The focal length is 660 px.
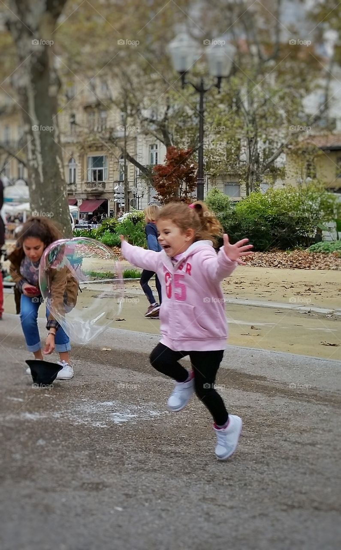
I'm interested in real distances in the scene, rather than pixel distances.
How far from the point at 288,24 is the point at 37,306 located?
280cm

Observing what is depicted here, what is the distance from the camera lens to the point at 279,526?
2402 millimetres

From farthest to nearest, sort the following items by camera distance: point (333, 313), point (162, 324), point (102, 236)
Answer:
point (333, 313) → point (102, 236) → point (162, 324)

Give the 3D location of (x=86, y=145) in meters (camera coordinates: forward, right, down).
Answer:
(4.96, -0.63, -0.97)

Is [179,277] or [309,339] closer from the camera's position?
[179,277]

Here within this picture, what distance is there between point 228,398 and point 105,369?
1114mm

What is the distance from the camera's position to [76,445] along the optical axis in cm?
329

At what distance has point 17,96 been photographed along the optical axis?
5383 millimetres

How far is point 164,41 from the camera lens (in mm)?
5398

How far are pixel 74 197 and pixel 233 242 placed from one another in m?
1.16

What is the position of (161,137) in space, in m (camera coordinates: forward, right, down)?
(4.85, -0.07, -1.00)

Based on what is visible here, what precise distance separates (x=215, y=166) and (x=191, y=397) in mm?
1572

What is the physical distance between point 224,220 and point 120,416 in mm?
1472

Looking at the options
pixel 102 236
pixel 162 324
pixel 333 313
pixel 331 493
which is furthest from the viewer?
pixel 333 313

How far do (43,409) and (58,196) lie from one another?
5.19 ft

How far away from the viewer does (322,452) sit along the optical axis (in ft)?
10.4

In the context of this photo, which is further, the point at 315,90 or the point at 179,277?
the point at 315,90

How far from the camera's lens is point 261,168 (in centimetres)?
463

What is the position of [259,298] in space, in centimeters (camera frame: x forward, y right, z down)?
(480, 64, 17)

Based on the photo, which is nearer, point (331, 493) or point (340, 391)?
point (331, 493)

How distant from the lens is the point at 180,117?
4918mm

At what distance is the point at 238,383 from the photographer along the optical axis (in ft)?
14.9

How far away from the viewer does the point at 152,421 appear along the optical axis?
3736mm
